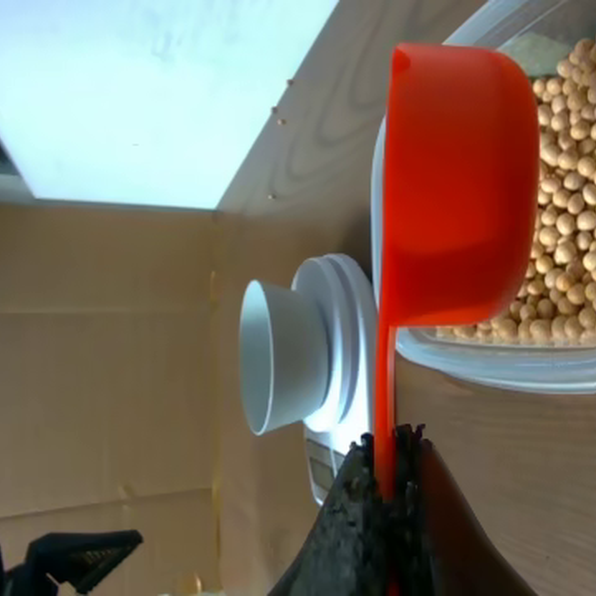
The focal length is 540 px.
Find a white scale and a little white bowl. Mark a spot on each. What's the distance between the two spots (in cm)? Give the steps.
White scale: at (333, 282), depth ≈ 40.3 cm
Little white bowl: at (280, 323), depth ≈ 37.7 cm
Difference across the image ≈ 4.6 cm
Depth difference = 40.3 − 37.7 = 2.6 cm
Straight-line distance = √(difference across the image² + depth difference²) = √(4.6² + 2.6²) = 5.3 cm
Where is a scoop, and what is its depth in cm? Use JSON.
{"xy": [472, 118], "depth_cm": 9.1}
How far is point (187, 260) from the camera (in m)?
1.163
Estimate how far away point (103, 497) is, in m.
1.058
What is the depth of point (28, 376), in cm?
102.4
